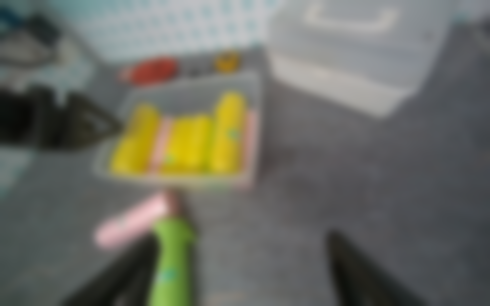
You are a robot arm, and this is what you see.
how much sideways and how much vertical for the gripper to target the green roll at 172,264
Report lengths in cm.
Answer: left by 10.2, down by 16.7
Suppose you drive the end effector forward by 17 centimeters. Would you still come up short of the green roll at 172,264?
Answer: nope
